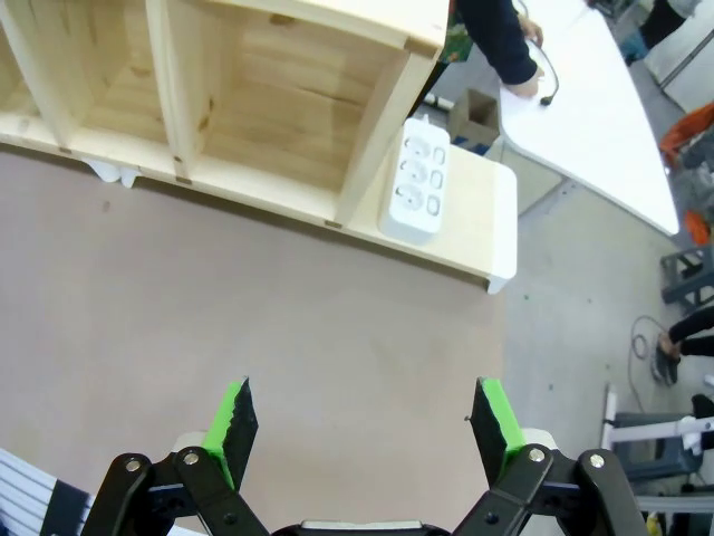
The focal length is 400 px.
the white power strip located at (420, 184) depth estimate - 0.50 m
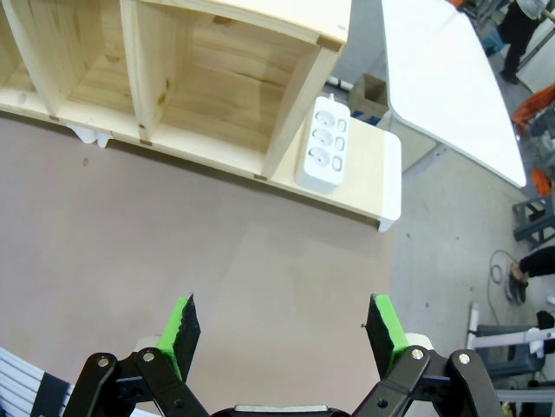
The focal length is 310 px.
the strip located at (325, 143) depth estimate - 0.51 m
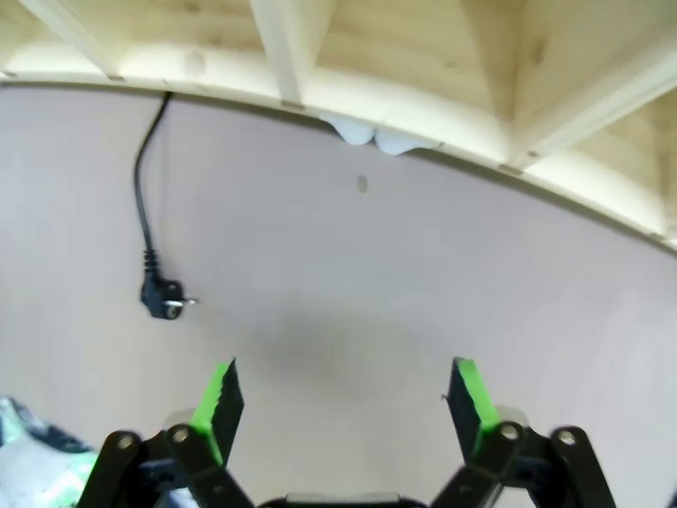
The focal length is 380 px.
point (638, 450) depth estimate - 0.35 m
